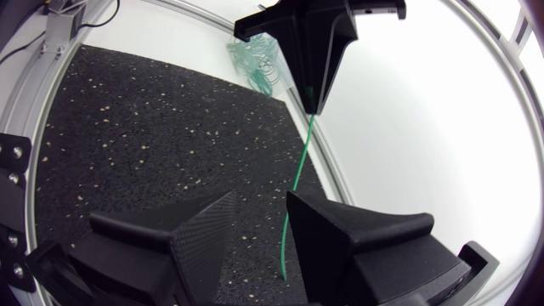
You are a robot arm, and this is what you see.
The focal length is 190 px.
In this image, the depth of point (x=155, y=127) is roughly 10.1 in.
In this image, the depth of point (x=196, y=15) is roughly 21.9 in.
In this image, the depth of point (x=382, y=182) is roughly 19.9 in.
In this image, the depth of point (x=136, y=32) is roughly 12.9 in.
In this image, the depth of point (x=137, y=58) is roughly 11.2 in.
